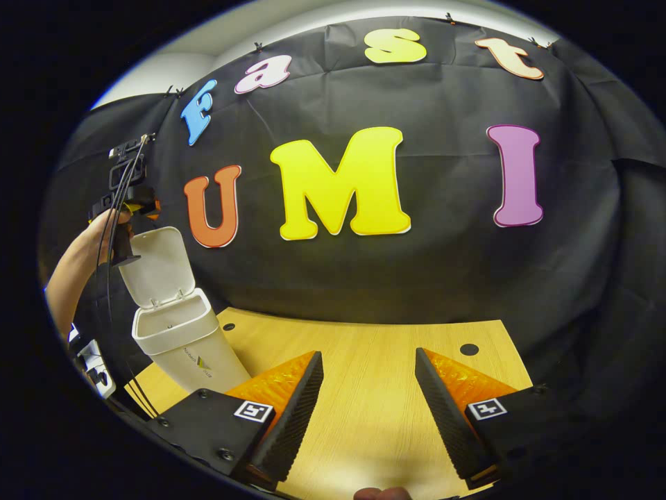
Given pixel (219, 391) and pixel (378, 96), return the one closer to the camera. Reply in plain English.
I'd say pixel (219, 391).
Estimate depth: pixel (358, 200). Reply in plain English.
Estimated at 52.2 cm.
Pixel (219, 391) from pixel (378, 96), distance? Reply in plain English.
Best guess: 90.3 cm.
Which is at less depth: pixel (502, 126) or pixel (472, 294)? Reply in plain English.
Looks like pixel (502, 126).
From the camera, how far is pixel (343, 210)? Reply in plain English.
Around 54.3 cm.
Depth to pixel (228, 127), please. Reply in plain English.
It's about 59.5 cm away.
